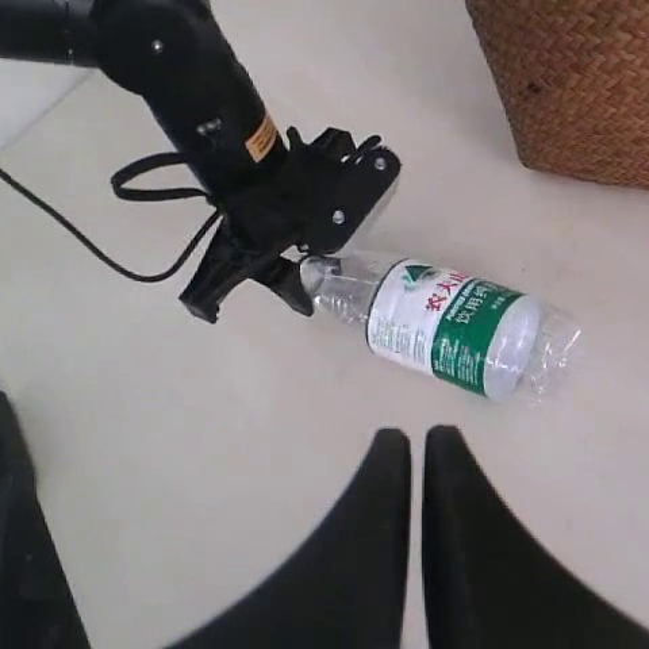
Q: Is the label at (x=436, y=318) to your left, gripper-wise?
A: No
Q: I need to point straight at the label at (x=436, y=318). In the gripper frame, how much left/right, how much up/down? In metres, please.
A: Right by 0.013 m, down by 0.075 m
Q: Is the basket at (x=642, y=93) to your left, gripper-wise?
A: No
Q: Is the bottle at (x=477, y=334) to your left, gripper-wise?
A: No
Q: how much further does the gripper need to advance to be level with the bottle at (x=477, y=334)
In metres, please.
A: 0.242 m
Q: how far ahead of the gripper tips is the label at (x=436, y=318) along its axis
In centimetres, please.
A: 26.0 cm
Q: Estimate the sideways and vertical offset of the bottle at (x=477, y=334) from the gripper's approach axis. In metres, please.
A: Right by 0.036 m, down by 0.078 m
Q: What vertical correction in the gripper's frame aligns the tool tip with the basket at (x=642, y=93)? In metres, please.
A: Up by 0.048 m
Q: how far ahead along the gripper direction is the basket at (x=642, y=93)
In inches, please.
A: 11.3 in
